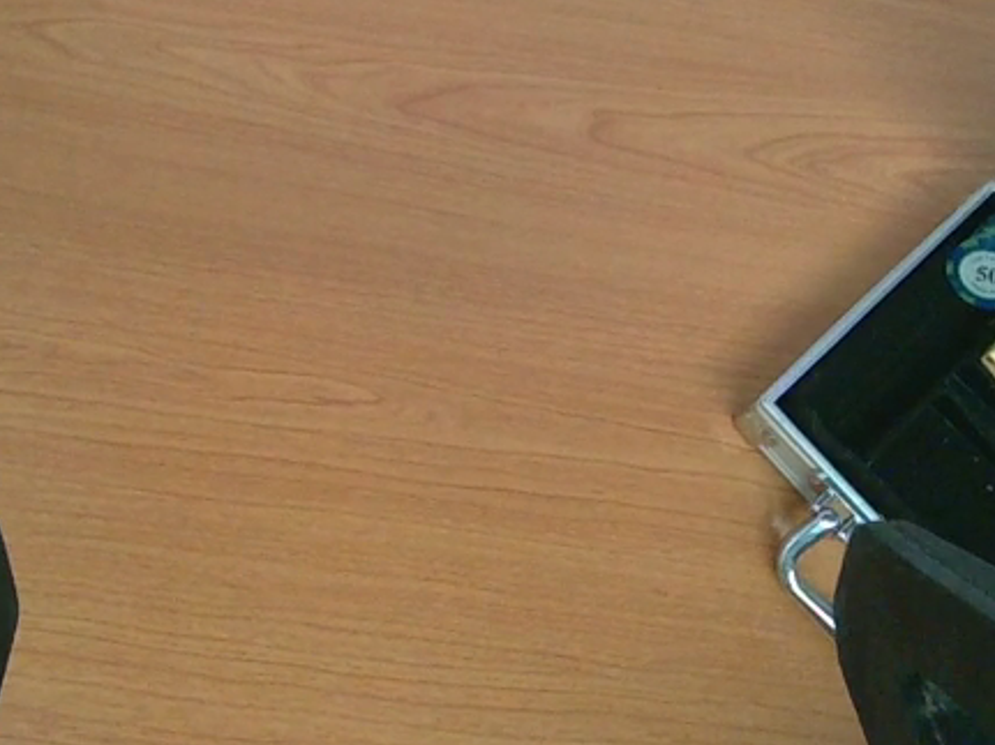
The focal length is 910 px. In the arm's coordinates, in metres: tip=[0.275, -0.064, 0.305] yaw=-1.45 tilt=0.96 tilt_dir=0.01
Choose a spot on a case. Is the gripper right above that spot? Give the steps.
Case: at (892, 425)
Spot straight below the gripper: (312, 708)
Gap right in the picture ≈ 0.261 m
Gap up in the picture ≈ 0.119 m
Picture right, in the arm's axes = (cos(yaw), sin(yaw)) = (cos(-1.45), sin(-1.45)) = (0.121, -0.993)
Picture up, in the arm's axes = (-sin(yaw), cos(yaw)) = (0.993, 0.121)
Move = gap right × picture right + gap up × picture up = 0.261 × (0.121, -0.993) + 0.119 × (0.993, 0.121) = (0.150, -0.245) m
New position = tip + move = (0.275, -0.064) + (0.150, -0.245) = (0.425, -0.309) m
Distance to move = √(0.150² + (-0.245)²) = 0.287 m
Lined up (within 0.02 m)? 0.287 ≥ 0.02, so no
